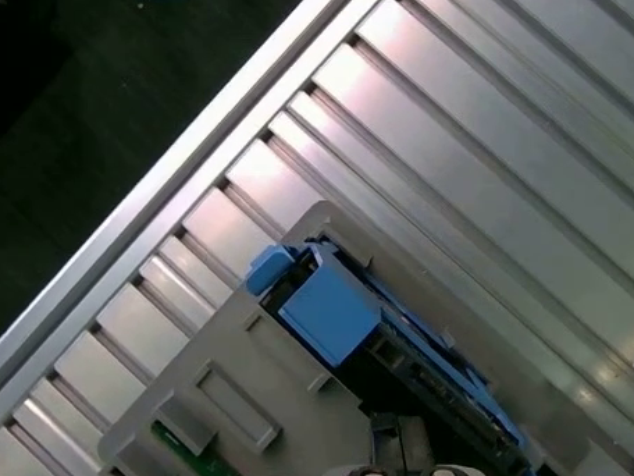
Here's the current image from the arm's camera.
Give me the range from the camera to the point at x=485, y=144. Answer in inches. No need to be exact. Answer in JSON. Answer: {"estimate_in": 13}
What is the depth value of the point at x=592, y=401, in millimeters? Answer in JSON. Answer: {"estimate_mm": 320}
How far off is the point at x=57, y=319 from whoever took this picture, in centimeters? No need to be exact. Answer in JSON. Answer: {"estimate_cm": 36}
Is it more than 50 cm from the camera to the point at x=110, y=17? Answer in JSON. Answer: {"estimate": true}
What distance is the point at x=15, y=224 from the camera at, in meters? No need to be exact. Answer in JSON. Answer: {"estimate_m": 1.24}
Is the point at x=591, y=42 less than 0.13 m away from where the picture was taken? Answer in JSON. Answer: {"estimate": false}
